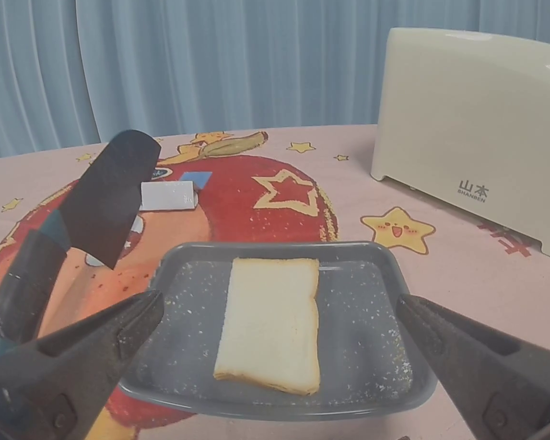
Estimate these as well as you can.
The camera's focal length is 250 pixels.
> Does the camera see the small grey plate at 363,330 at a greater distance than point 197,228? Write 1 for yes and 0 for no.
0
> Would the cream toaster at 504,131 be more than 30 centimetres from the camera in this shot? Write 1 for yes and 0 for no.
0
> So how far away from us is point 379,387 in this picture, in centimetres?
I'd estimate 10.1 centimetres.
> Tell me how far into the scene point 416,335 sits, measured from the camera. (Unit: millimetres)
I'd say 86 millimetres.
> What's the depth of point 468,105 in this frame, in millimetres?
About 152 millimetres from the camera.
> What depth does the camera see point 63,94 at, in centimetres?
76.8 centimetres.
